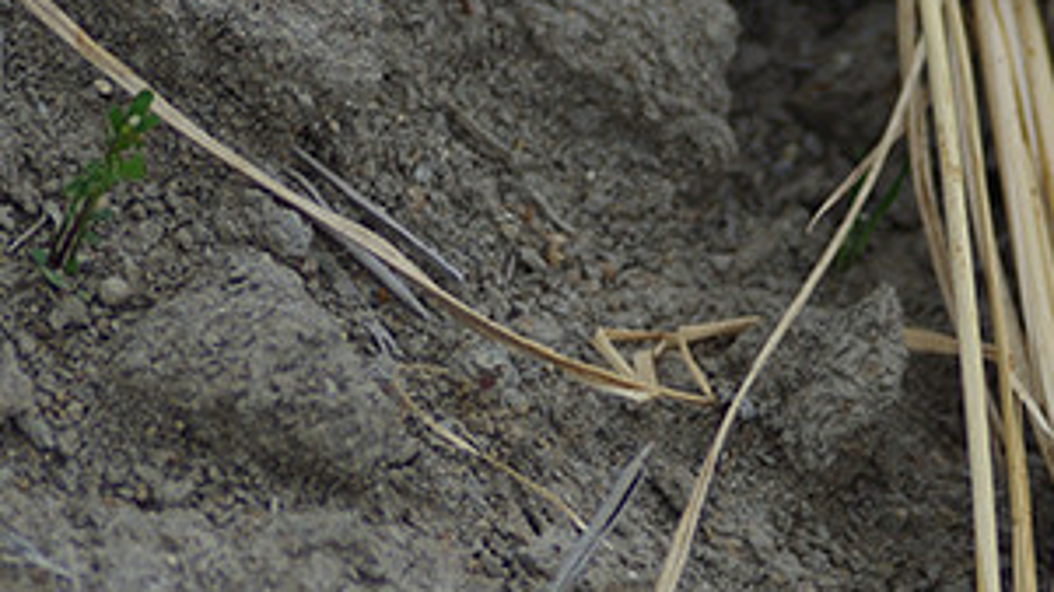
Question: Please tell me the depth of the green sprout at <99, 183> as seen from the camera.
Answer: It's 33.6 centimeters away.

